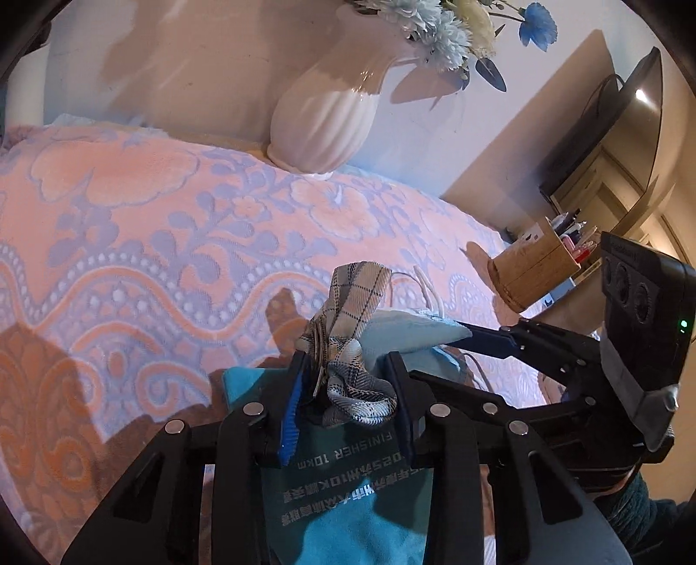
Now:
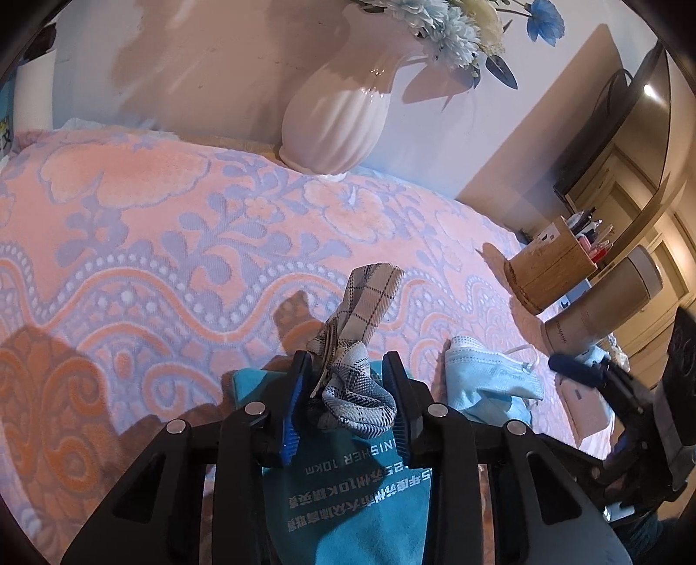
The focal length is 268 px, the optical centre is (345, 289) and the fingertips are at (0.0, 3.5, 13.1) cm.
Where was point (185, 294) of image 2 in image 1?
[176, 293]
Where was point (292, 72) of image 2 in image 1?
[281, 70]
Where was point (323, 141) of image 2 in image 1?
[311, 139]
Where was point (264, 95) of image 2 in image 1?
[252, 93]
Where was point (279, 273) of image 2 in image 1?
[266, 272]
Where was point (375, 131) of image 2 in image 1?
[363, 130]
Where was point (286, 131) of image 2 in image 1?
[274, 129]
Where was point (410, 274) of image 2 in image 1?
[395, 272]
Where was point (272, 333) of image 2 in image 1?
[260, 330]
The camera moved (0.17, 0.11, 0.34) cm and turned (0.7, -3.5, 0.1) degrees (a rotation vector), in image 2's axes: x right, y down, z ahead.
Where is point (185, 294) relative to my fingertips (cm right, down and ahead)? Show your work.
In image 1: (176, 293)
Lens distortion: too large to triangulate
Estimated depth ≈ 11.5 cm
Right of the camera ≈ -7.8 cm
Down from the camera ≈ 0.2 cm
From the fingertips = (right, down, depth) − fingertips = (-7.8, 0.2, 11.5) − (0.0, 3.5, 13.1) = (-7.8, -3.3, -1.6) cm
Is that point where the fingertips would close? no
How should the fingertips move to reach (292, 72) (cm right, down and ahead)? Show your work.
In image 1: (281, 70)
Lens distortion: too large to triangulate
Estimated depth ≈ 19.8 cm
Right of the camera ≈ -5.3 cm
Down from the camera ≈ -21.7 cm
From the fingertips = (right, down, depth) − fingertips = (-5.3, -21.7, 19.8) − (0.0, 3.5, 13.1) = (-5.3, -25.2, 6.7) cm
Is that point where the fingertips would close? no
